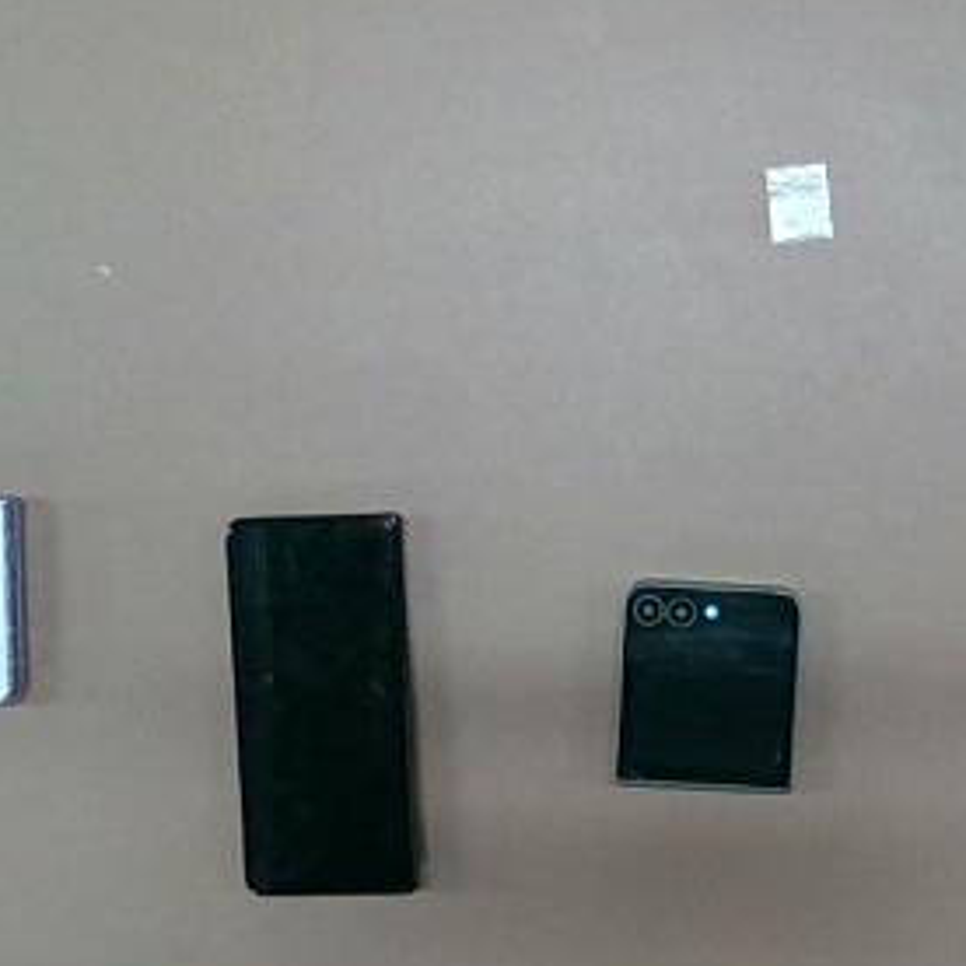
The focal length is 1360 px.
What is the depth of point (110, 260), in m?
0.545
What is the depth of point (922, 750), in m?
0.562
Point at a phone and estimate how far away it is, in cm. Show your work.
Position in the image: (320, 582)
Edge pixels: (313, 515), (334, 892)
Apparent size = sqrt((334 - 313)^2 + (892 - 515)^2) = 378 px
Actual size ≈ 15.5 cm
Distance from the camera = focal length * actual size / apparent size = 1360 * 15.5 / 378 = 55.8 cm
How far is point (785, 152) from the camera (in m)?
0.537
